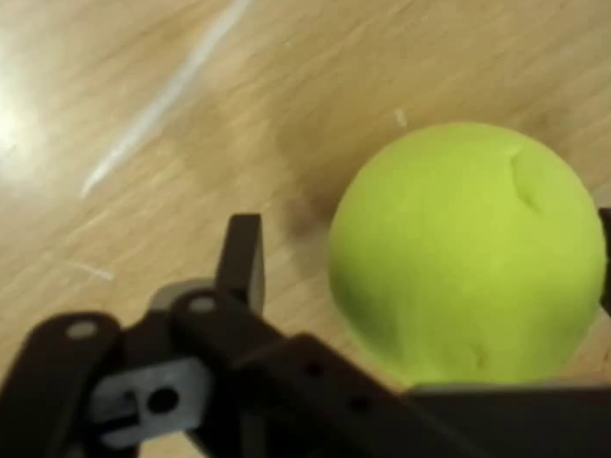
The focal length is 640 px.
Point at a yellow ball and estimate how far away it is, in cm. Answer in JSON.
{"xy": [466, 252], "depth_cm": 12.5}
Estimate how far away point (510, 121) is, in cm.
15.6
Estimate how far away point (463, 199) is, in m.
0.127
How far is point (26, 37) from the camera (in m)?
0.148
